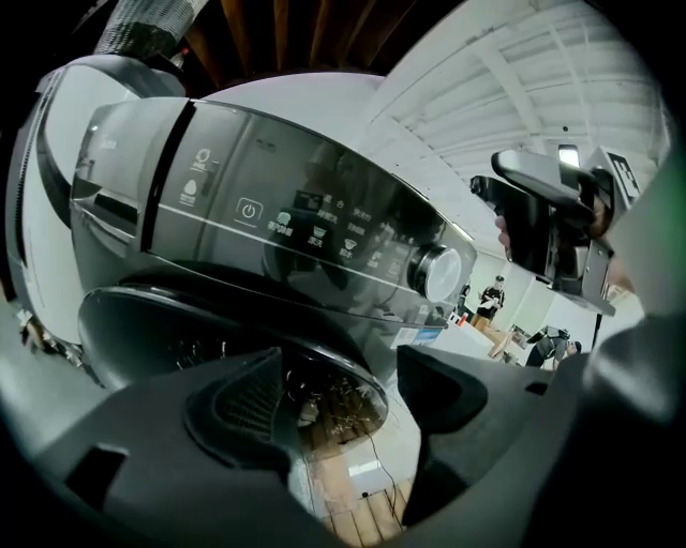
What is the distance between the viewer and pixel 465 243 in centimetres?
19.5

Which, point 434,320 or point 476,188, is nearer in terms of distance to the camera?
point 476,188

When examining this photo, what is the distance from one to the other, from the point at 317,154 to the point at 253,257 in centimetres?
9.5

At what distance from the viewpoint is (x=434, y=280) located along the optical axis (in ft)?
0.534

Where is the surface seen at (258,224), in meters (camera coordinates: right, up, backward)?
(-0.062, 0.035, -0.111)

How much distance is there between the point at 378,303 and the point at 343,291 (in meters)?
0.045

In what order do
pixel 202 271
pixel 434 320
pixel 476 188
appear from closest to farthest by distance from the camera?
1. pixel 202 271
2. pixel 476 188
3. pixel 434 320

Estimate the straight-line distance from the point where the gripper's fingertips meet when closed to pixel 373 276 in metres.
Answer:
0.071

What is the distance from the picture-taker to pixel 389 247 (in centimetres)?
15.3

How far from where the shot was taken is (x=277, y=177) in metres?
0.104

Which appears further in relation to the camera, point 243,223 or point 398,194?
point 398,194

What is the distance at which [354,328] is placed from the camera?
169mm

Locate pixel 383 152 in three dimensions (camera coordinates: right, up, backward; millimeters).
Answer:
(863, 2480, -2865)

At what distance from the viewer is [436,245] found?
171mm

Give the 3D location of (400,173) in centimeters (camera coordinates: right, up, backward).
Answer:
(143.8, 239.7, -348.9)

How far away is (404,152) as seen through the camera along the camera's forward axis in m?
2.572

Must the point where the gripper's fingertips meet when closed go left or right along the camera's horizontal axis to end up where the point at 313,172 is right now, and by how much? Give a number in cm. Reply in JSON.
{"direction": "left", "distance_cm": 3.0}

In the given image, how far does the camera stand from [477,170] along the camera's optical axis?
201.8cm

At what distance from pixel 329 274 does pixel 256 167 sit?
0.103 m

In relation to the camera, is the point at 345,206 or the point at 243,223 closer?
the point at 243,223

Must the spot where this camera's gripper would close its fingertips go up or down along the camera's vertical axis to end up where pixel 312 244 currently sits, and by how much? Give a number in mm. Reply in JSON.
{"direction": "up", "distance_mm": 75}

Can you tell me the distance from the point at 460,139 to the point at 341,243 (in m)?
2.904

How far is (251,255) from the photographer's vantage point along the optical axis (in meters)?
0.117

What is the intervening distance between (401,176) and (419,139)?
5.143 feet

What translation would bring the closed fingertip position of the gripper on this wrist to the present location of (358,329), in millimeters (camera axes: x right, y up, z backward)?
(10, -11, -61)

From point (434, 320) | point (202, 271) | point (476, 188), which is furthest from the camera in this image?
point (434, 320)

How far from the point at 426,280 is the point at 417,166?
3.792 meters
